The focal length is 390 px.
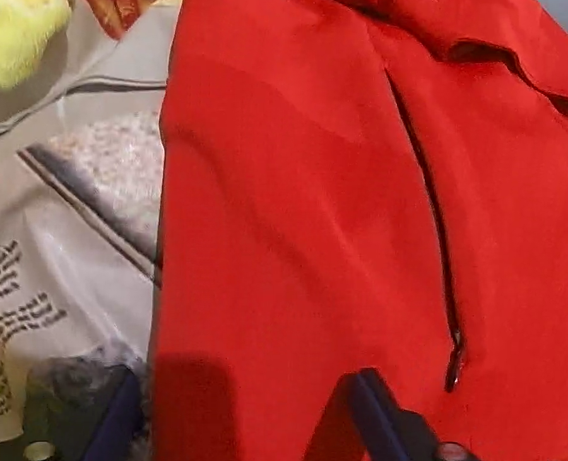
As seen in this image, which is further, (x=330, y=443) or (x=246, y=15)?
(x=246, y=15)

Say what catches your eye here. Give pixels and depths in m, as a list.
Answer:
- red jacket (372, 224): 0.147 m

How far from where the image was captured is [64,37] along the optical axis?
0.547ft

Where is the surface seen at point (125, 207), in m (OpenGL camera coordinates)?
(-0.057, 0.009, -0.132)

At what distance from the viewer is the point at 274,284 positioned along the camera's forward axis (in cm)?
12.1

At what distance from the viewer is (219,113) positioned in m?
0.148

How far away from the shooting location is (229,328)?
0.376ft

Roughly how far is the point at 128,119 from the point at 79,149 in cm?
2.3

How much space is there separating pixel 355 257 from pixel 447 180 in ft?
0.216

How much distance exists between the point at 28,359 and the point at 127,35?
17.8cm

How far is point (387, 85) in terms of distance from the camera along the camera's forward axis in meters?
0.192

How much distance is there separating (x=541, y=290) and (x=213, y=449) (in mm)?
156

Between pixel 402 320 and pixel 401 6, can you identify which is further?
pixel 401 6

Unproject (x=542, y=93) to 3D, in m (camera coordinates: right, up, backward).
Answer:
(0.212, 0.118, -0.251)

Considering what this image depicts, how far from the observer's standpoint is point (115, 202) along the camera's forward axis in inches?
5.16

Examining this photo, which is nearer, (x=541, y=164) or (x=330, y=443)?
(x=330, y=443)

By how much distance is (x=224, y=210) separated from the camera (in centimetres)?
13.1

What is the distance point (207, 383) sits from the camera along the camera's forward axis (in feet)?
0.351
